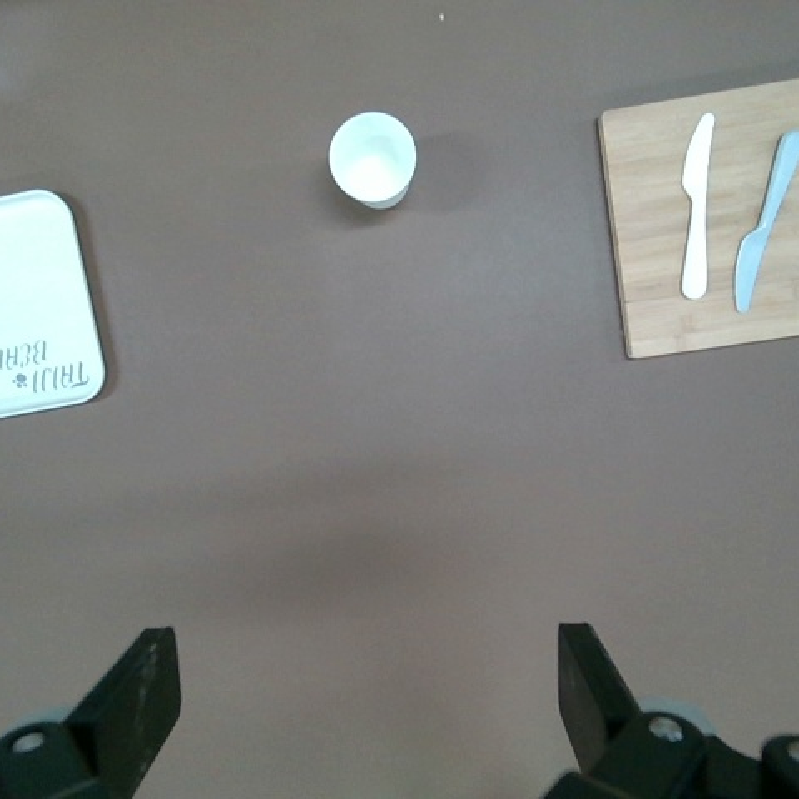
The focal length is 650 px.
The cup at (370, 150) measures 7.7 centimetres across.
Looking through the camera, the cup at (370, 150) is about 58.6 centimetres away.
